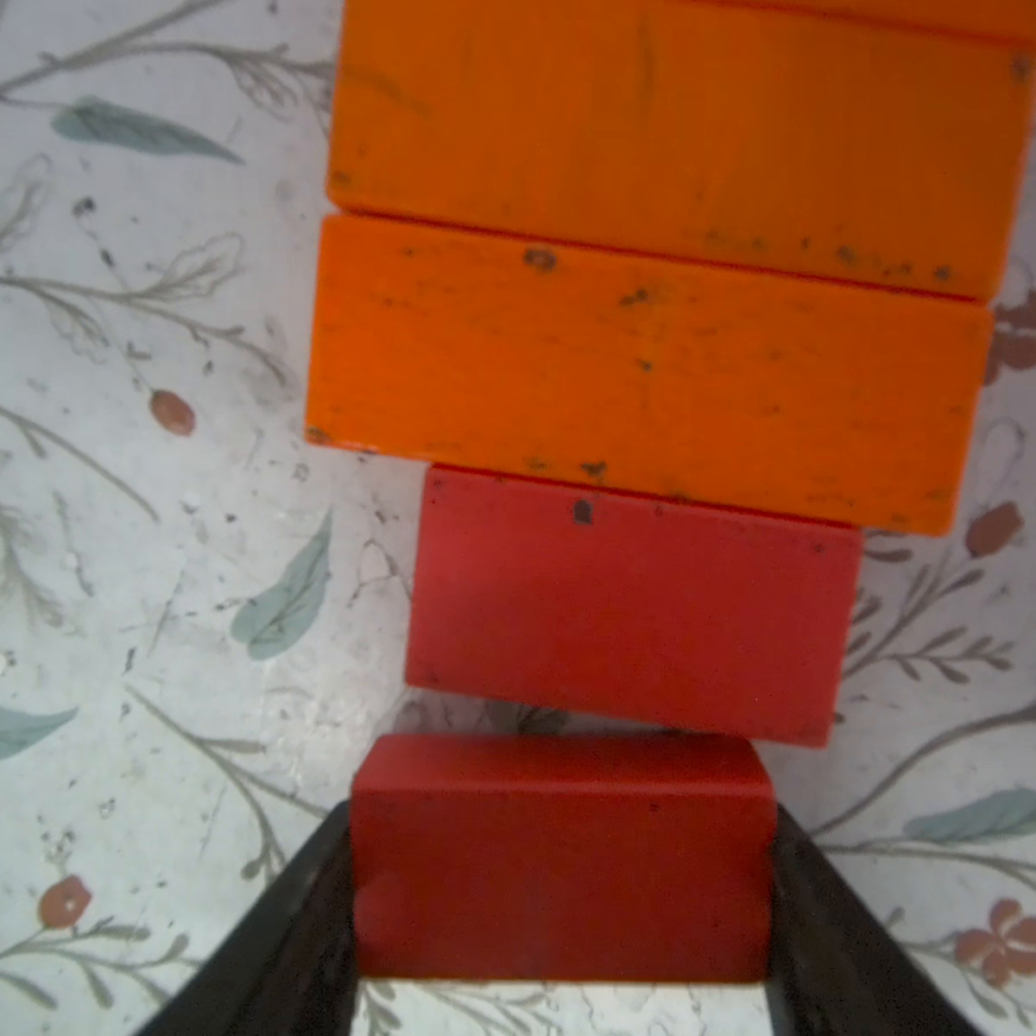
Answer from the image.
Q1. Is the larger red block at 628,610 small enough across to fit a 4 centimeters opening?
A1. Yes.

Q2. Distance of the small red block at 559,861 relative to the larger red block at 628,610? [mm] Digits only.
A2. 35

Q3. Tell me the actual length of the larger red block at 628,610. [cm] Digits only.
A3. 6.0

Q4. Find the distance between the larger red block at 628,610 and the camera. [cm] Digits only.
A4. 8.0

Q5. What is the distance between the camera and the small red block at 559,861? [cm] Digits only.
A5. 8.2

